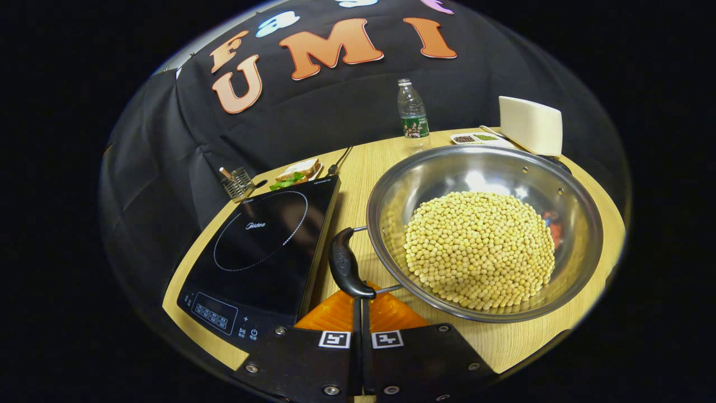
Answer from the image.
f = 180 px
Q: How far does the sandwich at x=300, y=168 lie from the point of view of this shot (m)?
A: The sandwich at x=300, y=168 sits 0.445m from the camera.
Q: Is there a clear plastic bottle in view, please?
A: Yes, there is.
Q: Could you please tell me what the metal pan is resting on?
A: The metal pan is resting on a wooden-topped table.
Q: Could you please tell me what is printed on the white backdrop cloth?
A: The backdrop cloth is actually black, with colourful letters on it.
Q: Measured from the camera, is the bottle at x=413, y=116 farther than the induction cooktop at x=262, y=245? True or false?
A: True
